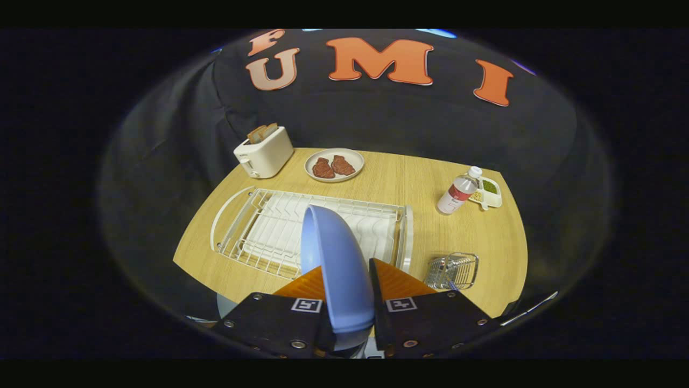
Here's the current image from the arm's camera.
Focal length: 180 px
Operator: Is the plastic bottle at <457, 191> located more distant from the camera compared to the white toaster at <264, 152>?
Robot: no
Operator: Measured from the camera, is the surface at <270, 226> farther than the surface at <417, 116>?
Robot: no
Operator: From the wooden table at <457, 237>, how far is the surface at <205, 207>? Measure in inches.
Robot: That's roughly 33.4in.
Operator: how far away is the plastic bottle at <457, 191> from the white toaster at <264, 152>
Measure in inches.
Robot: Estimated: 21.1in.
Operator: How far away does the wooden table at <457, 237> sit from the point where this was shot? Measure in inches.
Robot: 15.4in, roughly.
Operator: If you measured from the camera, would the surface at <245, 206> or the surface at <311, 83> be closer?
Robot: That's the surface at <245, 206>.
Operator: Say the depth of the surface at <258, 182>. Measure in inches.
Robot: About 21.8in from the camera.
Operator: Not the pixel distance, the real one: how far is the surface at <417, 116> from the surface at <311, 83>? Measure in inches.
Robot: Roughly 16.3in.
